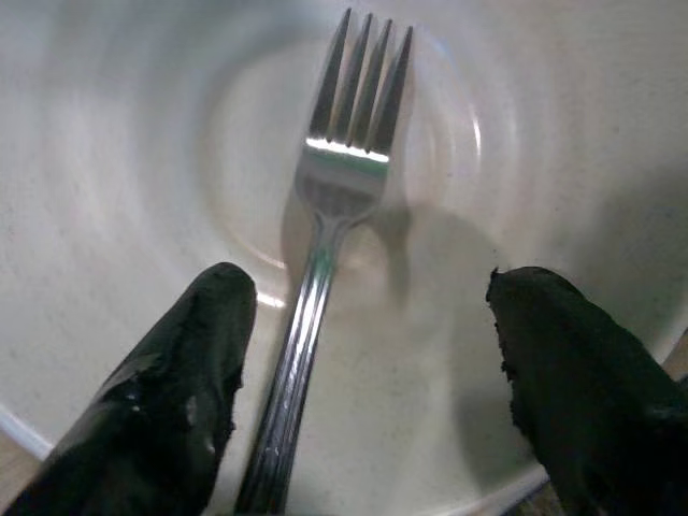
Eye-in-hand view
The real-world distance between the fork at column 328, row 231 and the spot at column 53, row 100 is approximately 0.084 m.
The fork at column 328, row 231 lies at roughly 0.121 m from the camera.
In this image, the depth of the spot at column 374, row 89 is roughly 0.126 m.
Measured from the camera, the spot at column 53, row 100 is 0.119 m away.
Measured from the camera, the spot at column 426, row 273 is 0.135 m away.
